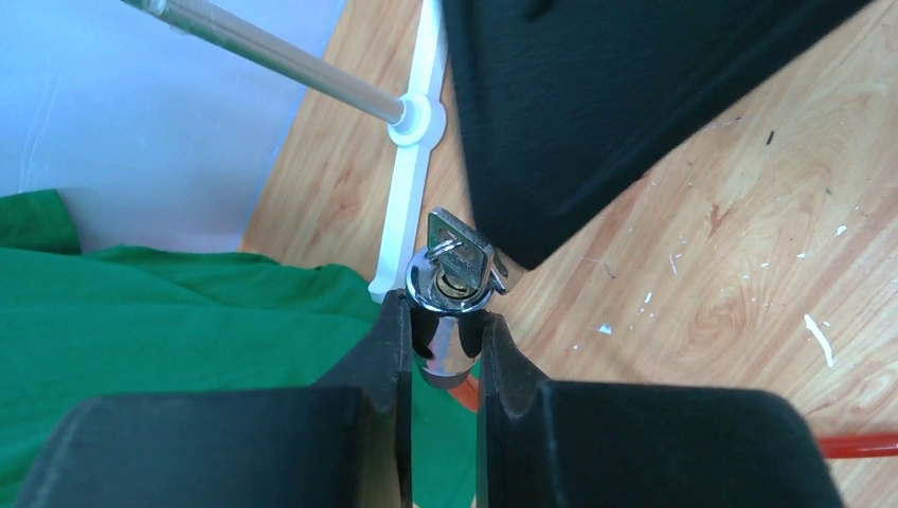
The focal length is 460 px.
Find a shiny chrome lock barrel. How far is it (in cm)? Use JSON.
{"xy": [460, 272], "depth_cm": 11.3}
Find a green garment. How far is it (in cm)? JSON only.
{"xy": [129, 318], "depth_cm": 34.2}
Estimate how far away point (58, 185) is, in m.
0.46
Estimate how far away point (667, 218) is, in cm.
34.6
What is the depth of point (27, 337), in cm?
28.9
